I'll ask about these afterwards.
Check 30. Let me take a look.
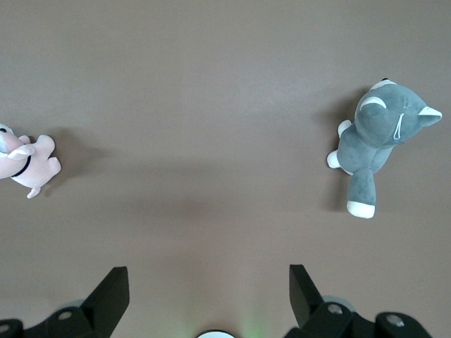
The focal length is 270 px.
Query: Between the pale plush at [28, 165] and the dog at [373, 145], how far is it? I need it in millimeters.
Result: 701 millimeters.
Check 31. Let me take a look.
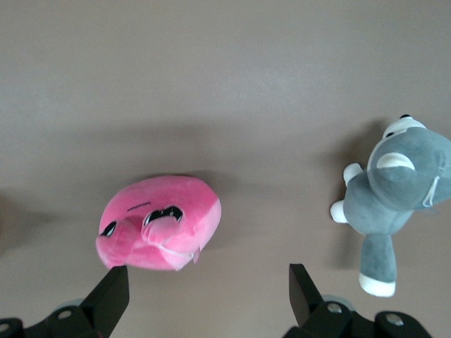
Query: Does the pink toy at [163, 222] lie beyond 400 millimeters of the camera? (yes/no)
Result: No.
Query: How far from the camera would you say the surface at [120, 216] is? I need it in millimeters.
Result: 360 millimeters.
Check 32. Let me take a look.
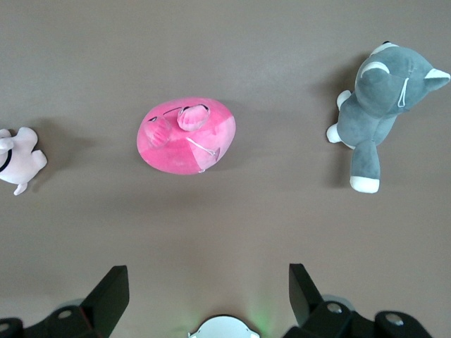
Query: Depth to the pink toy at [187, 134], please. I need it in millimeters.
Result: 450 millimeters.
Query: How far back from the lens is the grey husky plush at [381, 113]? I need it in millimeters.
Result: 475 millimeters.
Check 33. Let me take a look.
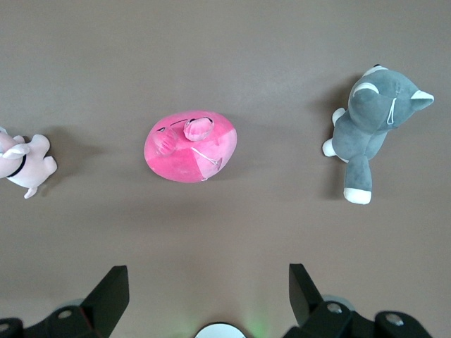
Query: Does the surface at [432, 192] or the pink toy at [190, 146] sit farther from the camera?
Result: The surface at [432, 192].
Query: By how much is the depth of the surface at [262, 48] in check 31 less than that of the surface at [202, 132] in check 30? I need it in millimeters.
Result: 189 millimeters.
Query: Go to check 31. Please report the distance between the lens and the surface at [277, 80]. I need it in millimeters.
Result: 452 millimeters.
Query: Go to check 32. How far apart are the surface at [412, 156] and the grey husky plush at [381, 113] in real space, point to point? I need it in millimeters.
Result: 210 millimeters.
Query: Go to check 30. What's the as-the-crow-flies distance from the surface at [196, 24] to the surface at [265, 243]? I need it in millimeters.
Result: 529 millimeters.
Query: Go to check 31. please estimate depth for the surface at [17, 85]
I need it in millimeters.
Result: 451 millimeters.
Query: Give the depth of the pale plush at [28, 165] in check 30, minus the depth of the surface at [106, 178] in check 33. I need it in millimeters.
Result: -86 millimeters.
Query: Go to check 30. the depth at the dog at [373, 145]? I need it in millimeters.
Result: 517 millimeters.
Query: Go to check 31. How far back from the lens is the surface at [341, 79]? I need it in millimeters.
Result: 452 millimeters.
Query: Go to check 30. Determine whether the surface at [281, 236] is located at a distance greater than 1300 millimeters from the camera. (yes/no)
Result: No.
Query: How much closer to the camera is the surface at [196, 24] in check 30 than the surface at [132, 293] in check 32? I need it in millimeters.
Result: 107 millimeters.
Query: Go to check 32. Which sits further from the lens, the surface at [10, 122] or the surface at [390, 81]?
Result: The surface at [10, 122].
